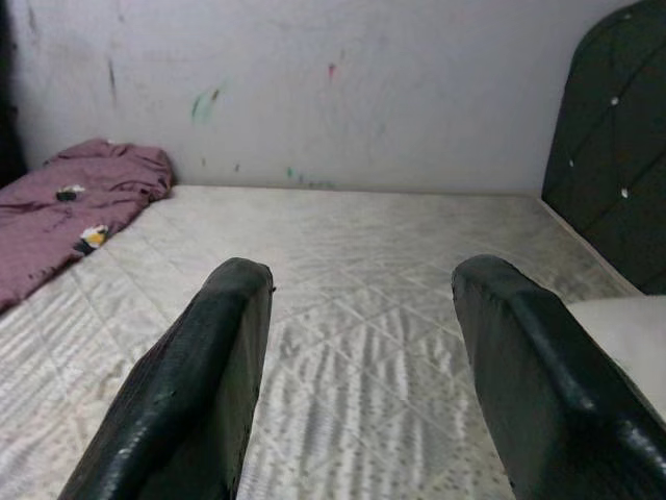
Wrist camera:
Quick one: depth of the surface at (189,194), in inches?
54.7 in
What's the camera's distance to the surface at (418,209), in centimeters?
125.5 cm
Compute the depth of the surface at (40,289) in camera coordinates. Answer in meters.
0.887 m
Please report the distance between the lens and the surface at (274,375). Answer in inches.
26.0 in
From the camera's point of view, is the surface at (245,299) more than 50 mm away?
yes
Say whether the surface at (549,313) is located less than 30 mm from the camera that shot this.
no
